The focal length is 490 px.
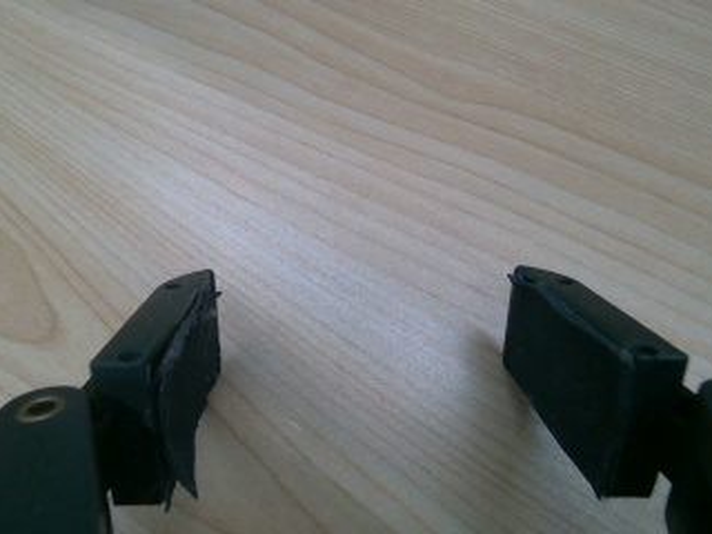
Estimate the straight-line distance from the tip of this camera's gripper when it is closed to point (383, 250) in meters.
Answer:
0.016

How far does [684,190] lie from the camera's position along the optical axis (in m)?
0.138

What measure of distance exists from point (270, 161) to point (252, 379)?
2.48 inches

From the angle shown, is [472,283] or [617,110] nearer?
[472,283]

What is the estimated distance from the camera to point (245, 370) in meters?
0.105

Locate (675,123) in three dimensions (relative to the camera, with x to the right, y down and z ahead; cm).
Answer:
(9.6, -4.3, 15.2)

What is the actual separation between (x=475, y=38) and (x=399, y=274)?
98 millimetres

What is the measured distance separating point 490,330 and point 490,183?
0.145 ft

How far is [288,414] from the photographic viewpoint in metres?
0.101

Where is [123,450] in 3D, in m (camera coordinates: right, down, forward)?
(-0.031, 0.025, 0.063)

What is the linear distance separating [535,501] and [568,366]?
37mm

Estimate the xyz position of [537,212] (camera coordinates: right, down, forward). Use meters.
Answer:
(0.048, -0.015, 0.132)

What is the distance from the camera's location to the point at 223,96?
14.8 cm

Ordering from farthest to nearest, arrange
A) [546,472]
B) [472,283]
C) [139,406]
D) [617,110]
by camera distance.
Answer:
[617,110] > [472,283] > [546,472] > [139,406]

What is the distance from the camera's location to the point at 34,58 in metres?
0.153

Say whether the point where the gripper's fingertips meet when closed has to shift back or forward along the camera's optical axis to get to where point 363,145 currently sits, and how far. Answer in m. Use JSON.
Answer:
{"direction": "forward", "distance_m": 0.028}

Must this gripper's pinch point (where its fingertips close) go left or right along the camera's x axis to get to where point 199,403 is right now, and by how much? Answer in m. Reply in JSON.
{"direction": "left", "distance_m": 0.027}

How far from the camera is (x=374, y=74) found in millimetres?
156

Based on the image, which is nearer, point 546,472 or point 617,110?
point 546,472

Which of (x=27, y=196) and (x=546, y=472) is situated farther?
(x=27, y=196)

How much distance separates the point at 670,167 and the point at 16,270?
17.7 cm

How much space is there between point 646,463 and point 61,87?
17.6 cm

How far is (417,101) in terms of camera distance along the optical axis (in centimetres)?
15.1

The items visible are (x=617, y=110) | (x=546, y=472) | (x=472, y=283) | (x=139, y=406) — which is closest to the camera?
(x=139, y=406)

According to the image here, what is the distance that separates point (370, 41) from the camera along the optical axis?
0.165 metres

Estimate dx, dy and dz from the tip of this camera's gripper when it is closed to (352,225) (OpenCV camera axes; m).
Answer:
(-0.002, -0.017, 0.014)

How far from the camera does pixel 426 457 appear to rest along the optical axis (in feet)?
0.325
